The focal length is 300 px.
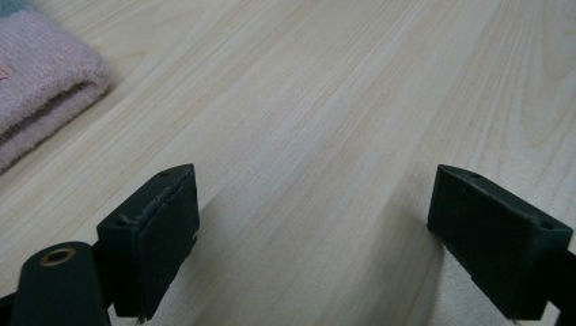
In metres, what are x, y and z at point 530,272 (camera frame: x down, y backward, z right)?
(0.023, -0.060, 0.050)

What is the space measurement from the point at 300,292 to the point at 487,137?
9.6 centimetres

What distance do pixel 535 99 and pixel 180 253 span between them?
155 millimetres

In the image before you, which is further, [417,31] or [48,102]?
[417,31]

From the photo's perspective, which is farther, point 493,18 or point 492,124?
point 493,18

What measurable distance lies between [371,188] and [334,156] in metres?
0.018

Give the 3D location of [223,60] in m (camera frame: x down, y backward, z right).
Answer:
(-0.048, -0.139, -0.030)

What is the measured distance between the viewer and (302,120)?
0.122 meters

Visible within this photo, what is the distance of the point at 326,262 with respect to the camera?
3.76 inches

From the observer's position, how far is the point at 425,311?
0.292 feet

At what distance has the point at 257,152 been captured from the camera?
0.115 metres

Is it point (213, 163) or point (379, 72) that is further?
point (379, 72)

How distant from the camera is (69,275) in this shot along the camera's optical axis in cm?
5.2

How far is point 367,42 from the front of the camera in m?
0.145

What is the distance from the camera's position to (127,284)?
0.061m

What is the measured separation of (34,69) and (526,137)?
19.4 centimetres

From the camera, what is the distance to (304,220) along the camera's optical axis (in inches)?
4.02
